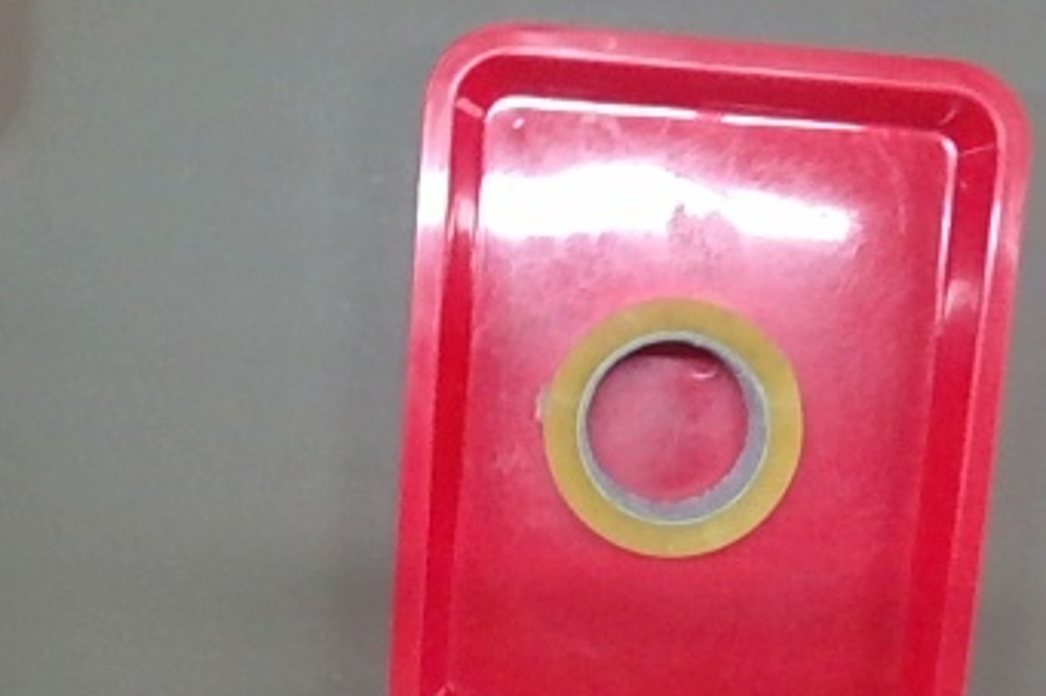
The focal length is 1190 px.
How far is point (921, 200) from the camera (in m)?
0.543
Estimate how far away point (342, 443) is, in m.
0.562
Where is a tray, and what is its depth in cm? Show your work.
Pixel: (657, 669)
Opposite edges: (406, 390), (999, 433)
Apparent span = √((999 − 406)² + (433 − 390)²) = 595 px
True span ≈ 26.5 cm
Distance = focal length × true span ÷ apparent span = 1190 × 26.5 ÷ 595 = 53.0 cm
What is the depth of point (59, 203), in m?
0.547
